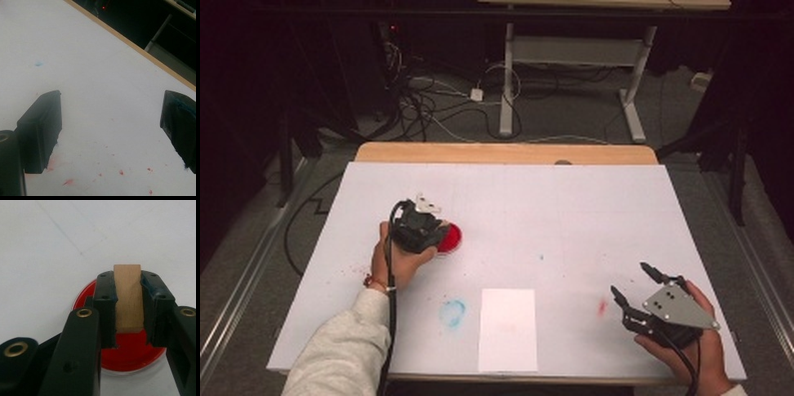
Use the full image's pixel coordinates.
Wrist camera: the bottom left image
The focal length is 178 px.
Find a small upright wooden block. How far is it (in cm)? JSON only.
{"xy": [127, 298], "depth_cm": 10.3}
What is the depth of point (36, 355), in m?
0.061
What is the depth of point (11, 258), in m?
0.179
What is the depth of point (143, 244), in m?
0.175
